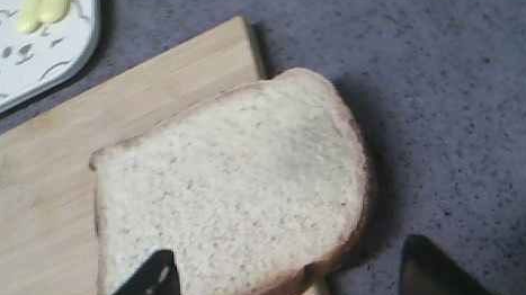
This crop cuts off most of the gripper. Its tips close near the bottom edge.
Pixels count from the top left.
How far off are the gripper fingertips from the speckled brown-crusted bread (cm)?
14.0 cm

